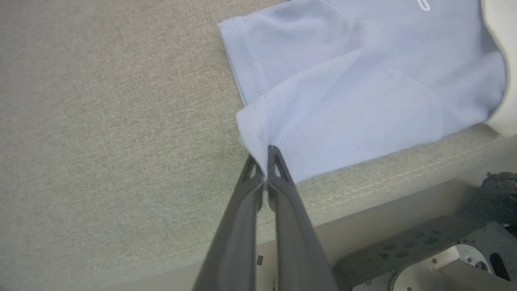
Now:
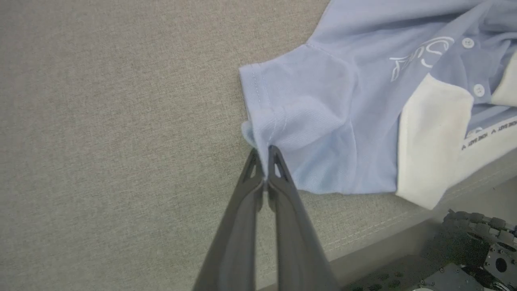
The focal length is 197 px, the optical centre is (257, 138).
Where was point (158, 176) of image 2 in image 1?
[216, 94]
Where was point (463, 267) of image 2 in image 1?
[506, 226]
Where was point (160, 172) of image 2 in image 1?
[218, 90]
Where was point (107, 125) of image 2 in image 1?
[156, 39]
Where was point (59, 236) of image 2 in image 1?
[111, 159]
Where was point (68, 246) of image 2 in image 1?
[122, 169]
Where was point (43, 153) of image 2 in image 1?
[88, 72]
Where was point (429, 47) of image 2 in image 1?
out of view
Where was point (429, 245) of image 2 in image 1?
[467, 207]
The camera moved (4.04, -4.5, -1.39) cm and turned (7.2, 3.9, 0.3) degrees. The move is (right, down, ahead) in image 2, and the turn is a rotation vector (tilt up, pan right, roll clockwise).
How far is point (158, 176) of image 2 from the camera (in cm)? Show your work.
In image 1: (216, 94)
Lens distortion: small
With the camera's turn undone = (216, 94) rotated by (-7.2, -3.9, -0.3) degrees = (203, 119)
Shift in y = 119 − 176 = -57 px
Pixels from centre = 119 − 138 = -19 px
Depth = (focal length × move down − pixels from centre × move ahead) / shift = (197 × (-4.5) − (-19) × (-1.39)) / (-57) = (-886.5 − 26.41) / (-57) = -912.91 / (-57) = 16.0 cm
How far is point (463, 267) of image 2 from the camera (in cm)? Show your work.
In image 1: (506, 226)
Lens distortion: too large to triangulate
Estimated depth ≈ 33.7 cm
